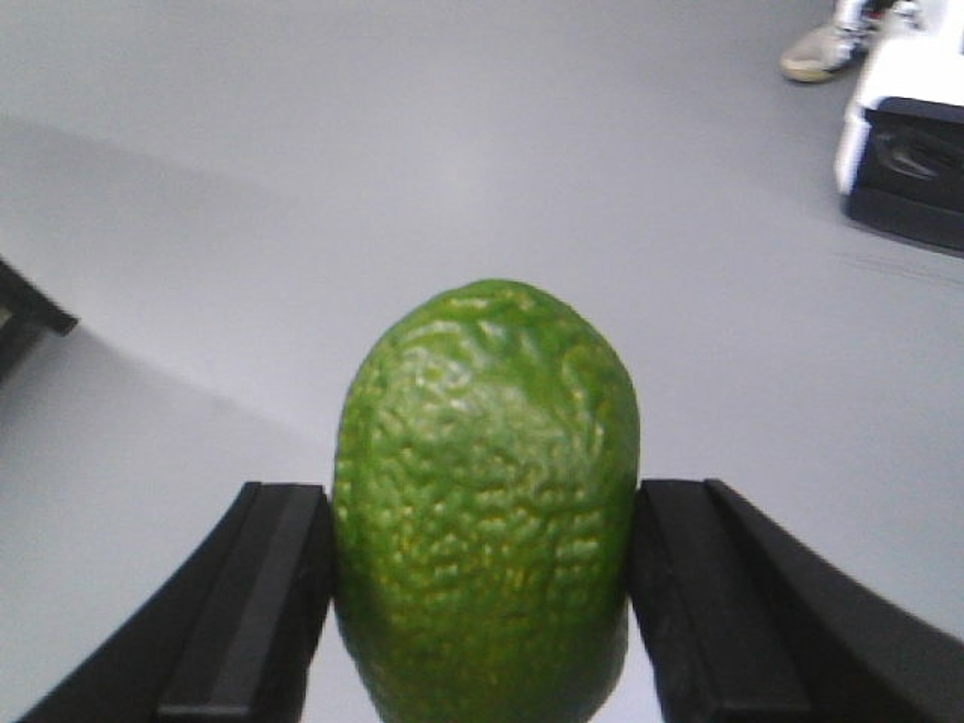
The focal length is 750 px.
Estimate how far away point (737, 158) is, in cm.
150.2
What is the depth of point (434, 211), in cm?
161.2
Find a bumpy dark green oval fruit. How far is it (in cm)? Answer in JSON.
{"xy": [490, 430], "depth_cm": 10.3}
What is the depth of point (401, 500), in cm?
10.8
